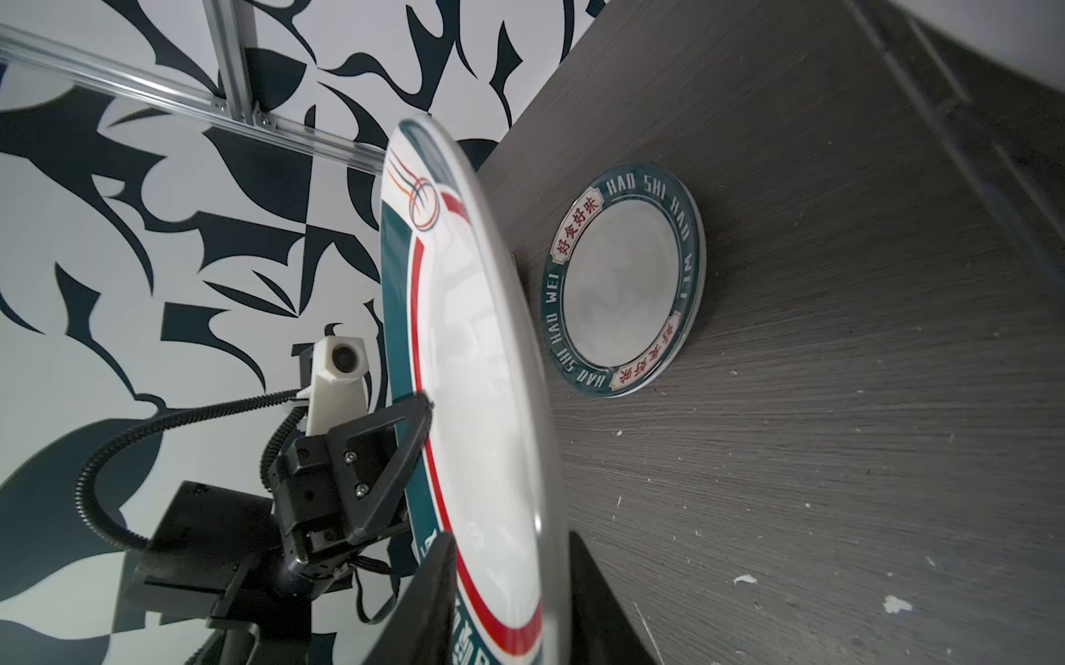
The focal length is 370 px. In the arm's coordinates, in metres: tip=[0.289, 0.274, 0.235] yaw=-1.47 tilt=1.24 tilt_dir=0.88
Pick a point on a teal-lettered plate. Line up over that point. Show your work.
Teal-lettered plate: at (622, 277)
Where the gripper would land: (894, 496)
Error right in the image ≈ -0.151 m
Error up in the image ≈ 0.168 m
Image right, in the arm's axes = (cos(yaw), sin(yaw)) = (cos(-1.47), sin(-1.47)) = (0.101, -0.995)
Image up, in the arm's axes = (-sin(yaw), cos(yaw)) = (0.995, 0.101)
Move = error right · image right + error up · image up = -0.151 · (0.101, -0.995) + 0.168 · (0.995, 0.101) = (0.152, 0.167) m
Goal = tip + move = (0.289, 0.274) + (0.152, 0.167) = (0.441, 0.441) m
Length of the move = √(0.152² + 0.167²) = 0.226 m
Lined up to begin with (within 0.02 m)? 0.226 ≥ 0.02, so no
